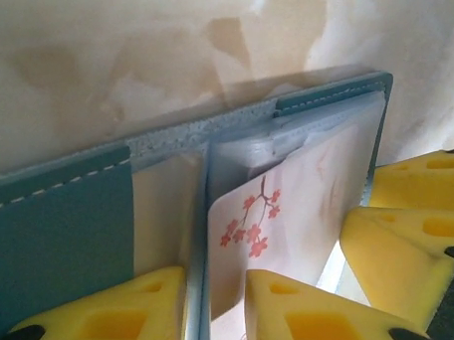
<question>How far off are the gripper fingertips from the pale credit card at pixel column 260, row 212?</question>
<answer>about 0.021 m</answer>
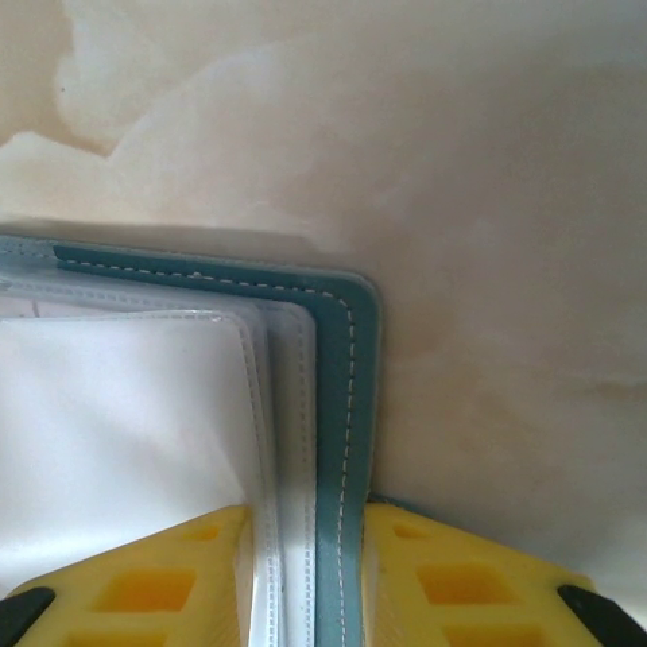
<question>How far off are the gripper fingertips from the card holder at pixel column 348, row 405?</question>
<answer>about 0.028 m</answer>
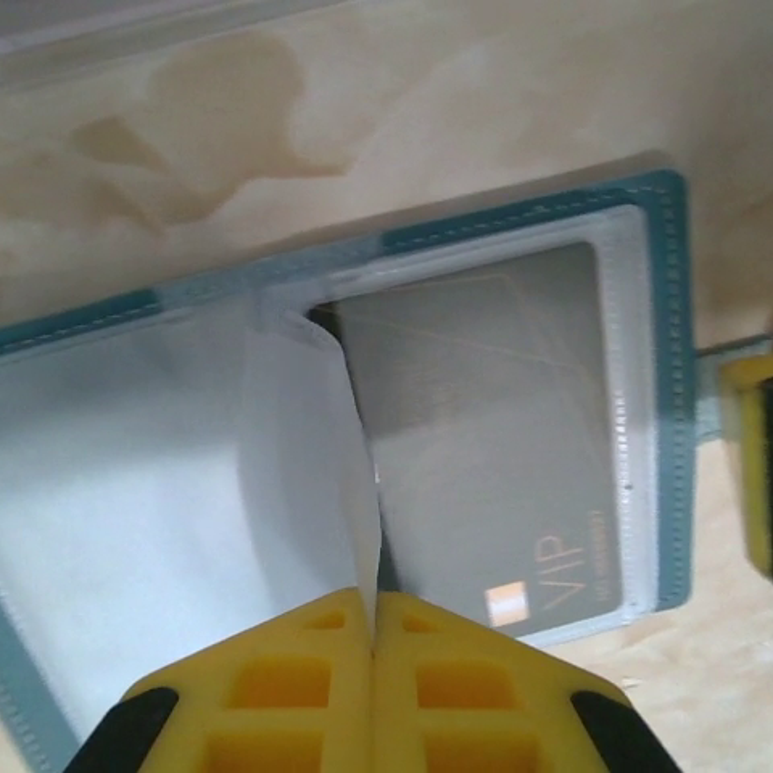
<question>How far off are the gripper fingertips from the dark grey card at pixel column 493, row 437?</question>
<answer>about 0.050 m</answer>
